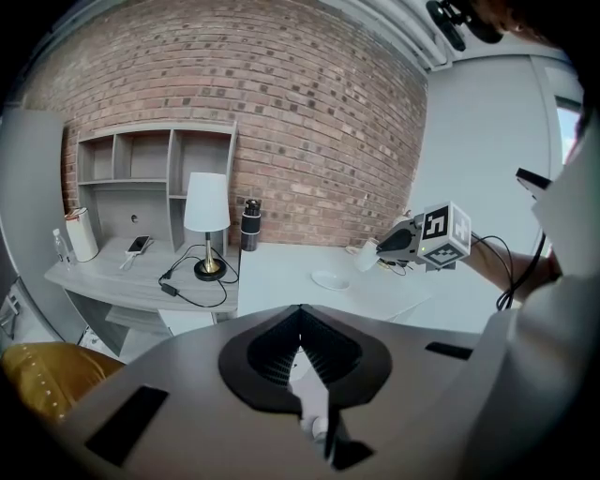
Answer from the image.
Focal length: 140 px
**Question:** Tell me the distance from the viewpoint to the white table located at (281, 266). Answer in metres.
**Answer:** 0.643

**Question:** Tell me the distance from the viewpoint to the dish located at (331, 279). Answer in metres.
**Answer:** 0.624

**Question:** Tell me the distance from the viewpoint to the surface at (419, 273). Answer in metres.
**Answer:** 0.876

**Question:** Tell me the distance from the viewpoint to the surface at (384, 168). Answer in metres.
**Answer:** 0.874

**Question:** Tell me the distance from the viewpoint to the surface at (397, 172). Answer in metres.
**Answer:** 0.925

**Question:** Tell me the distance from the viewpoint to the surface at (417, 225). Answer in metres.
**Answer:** 0.219

